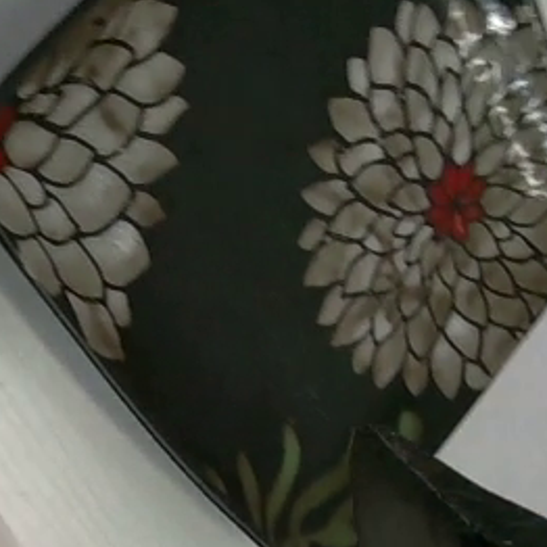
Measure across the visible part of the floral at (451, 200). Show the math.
True size ~ 13.2 cm
Edges: (415, 393), (489, 6)
Size in the image = sqrt((489 - 415)**2 + (393 - 6)**2) = 394 px
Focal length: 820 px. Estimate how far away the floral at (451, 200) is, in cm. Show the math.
Depth = focal length * true size / size in the image = 820 * 13.2 / 394 = 27.5 cm
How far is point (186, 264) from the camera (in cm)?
23.3
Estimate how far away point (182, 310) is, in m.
0.234
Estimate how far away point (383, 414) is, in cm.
28.3
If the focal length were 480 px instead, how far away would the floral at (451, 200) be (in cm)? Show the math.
Depth = focal length * true size / size in the image = 480 * 13.2 / 394 = 16.1 cm
